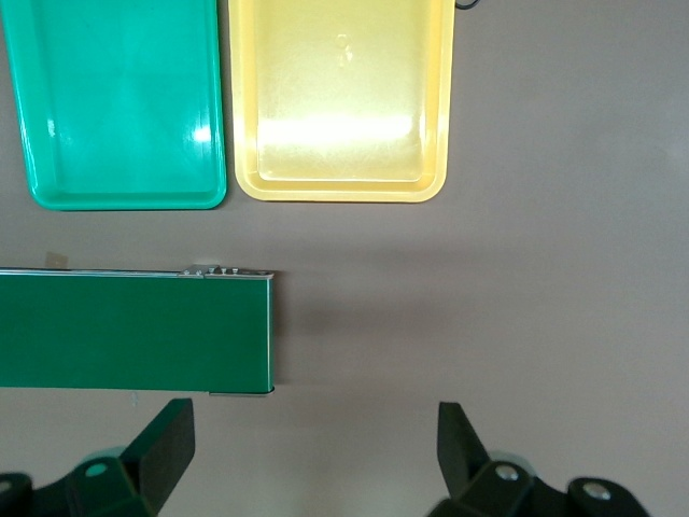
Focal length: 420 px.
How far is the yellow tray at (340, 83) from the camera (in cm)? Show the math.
True size: about 26.4 cm
Opposite edges: (233, 101), (449, 101)
Size in pixels = 449 - 233 = 216 px
Depth = focal length * true size / size in pixels = 420 * 26.4 / 216 = 51.3 cm
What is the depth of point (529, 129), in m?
0.537
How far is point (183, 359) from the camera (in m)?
0.523
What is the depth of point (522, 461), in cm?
62.3
